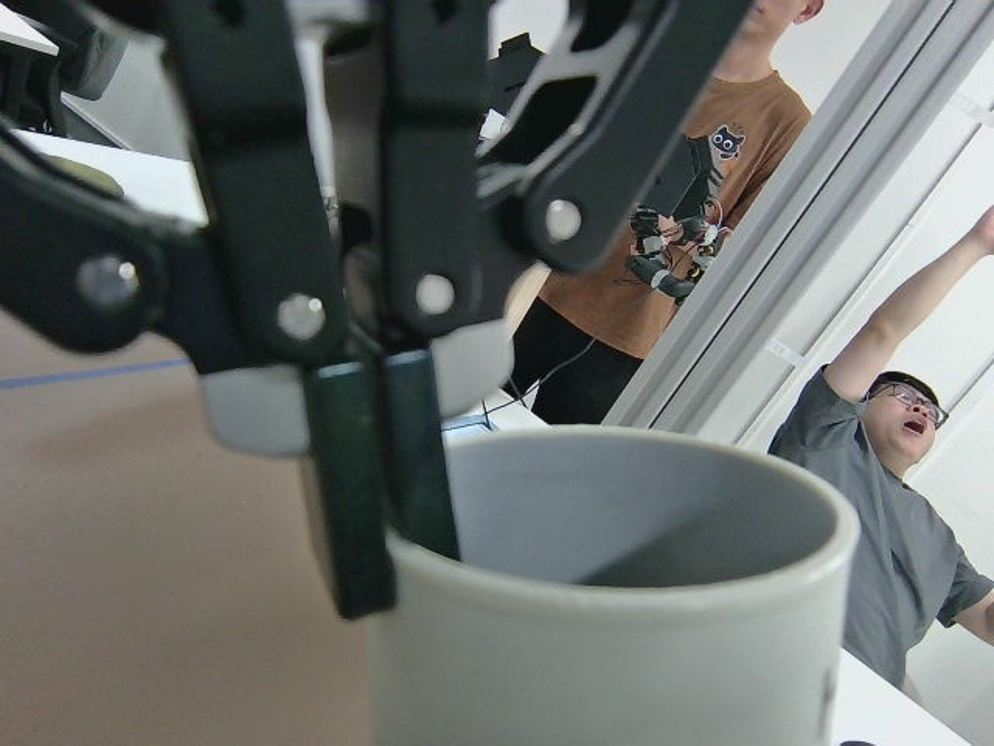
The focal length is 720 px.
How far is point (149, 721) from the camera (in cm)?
38.8
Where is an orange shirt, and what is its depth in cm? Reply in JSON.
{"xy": [750, 123], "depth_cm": 155.0}
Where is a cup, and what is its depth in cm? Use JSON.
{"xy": [654, 597], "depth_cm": 9.4}
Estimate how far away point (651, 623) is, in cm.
9.4
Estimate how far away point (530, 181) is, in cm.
10.3
